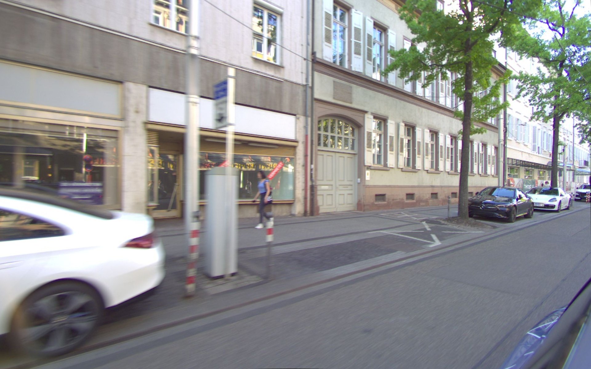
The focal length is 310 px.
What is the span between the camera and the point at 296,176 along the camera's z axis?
1167cm

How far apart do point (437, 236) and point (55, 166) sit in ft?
53.3

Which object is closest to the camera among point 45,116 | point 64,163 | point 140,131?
point 45,116

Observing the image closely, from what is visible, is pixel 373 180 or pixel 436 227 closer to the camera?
pixel 436 227

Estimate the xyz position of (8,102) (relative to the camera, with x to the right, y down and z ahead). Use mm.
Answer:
(-6071, -1618, 6555)

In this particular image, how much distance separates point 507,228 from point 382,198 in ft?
18.9

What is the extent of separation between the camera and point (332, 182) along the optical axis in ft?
44.4

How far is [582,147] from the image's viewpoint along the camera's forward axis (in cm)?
5337

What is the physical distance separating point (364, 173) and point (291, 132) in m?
4.72

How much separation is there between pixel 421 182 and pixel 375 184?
4.49m

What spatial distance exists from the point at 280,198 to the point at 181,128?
4306mm

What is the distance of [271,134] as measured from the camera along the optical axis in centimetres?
1093

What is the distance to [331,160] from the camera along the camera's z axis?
13.4 metres

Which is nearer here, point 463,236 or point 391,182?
point 463,236

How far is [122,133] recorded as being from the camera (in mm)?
7902

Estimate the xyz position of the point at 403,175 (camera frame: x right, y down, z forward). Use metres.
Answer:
(6.05, -0.30, 16.53)

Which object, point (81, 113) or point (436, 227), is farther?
point (436, 227)

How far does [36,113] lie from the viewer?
6.82 meters

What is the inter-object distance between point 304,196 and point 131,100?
6642 millimetres

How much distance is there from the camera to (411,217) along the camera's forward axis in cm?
1223

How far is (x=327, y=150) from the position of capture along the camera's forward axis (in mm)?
13306

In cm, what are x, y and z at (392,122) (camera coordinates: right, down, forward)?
(523, -293, 1579)

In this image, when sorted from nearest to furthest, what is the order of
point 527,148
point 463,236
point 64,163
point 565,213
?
point 463,236
point 64,163
point 565,213
point 527,148
